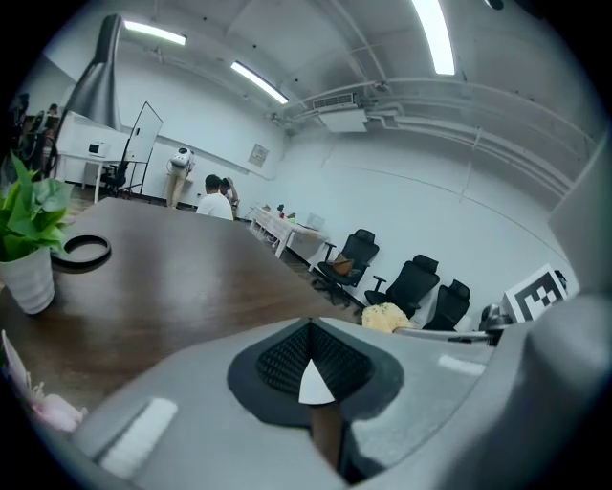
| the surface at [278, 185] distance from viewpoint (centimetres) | 357.0 |
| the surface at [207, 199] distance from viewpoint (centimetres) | 133.8 |
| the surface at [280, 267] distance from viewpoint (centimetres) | 53.3 |
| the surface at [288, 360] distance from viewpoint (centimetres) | 7.2 |
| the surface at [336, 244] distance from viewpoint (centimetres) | 236.6 |
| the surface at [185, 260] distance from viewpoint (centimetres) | 31.7 |
